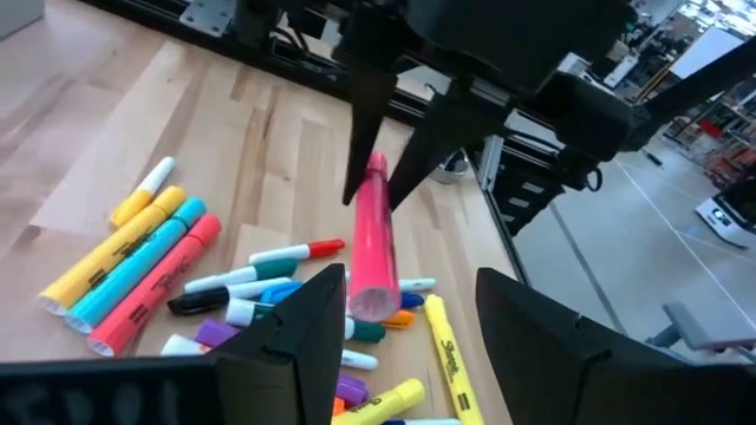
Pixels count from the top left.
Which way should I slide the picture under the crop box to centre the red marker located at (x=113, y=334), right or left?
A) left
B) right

B)

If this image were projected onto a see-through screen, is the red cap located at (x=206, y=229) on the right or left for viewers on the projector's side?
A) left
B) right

A)

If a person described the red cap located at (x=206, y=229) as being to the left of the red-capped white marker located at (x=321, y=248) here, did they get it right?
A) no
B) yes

B)

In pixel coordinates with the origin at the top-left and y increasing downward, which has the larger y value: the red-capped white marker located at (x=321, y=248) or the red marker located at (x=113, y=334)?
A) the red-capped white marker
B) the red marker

B)

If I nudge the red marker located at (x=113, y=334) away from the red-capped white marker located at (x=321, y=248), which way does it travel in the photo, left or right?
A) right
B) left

B)

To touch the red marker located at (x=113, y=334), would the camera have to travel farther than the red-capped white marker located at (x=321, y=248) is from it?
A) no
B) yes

A)

